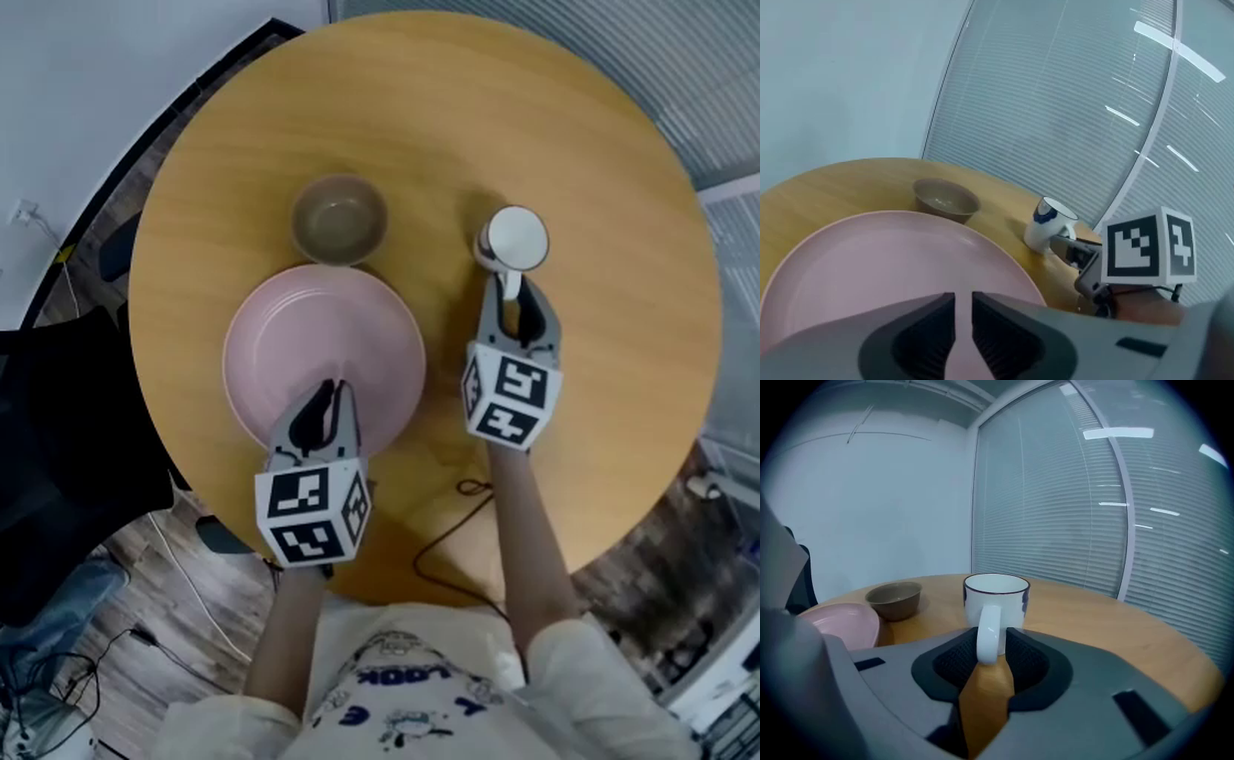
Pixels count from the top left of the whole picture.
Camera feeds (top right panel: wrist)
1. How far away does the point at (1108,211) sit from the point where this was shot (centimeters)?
65.3 centimeters
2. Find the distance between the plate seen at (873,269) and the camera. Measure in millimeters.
121 millimeters
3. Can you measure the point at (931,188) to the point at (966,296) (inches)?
7.7 inches
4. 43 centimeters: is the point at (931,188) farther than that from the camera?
no
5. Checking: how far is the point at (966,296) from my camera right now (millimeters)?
149 millimeters
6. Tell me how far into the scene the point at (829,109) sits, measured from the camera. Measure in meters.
0.520 meters
